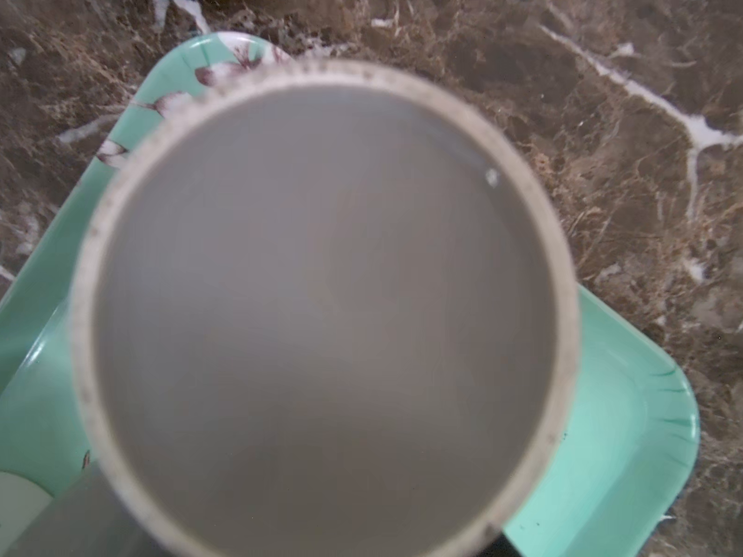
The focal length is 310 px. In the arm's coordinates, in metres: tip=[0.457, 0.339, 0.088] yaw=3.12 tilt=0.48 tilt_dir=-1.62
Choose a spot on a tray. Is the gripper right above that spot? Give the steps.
Tray: pixel (3, 418)
Spot straight below the gripper: (365, 383)
Gap right in the picture: about -0.186 m
Gap up in the picture: about -0.017 m
Picture right, in the arm's axes = (cos(yaw), sin(yaw)) = (cos(3.12), sin(3.12)) = (-1.000, 0.022)
Picture up, in the arm's axes = (-sin(yaw), cos(yaw)) = (-0.022, -1.000)
Move = gap right * picture right + gap up * picture up = -0.186 * (-1.000, 0.022) + (-0.017) * (-0.022, -1.000) = (0.186, 0.013) m
New position = tip + move = (0.457, 0.339) + (0.186, 0.013) = (0.643, 0.352) m
Distance to move = sqrt(0.186^2 + 0.013^2) = 0.186 m
Lined up (within 0.02 m)? 0.186 >= 0.02, so no
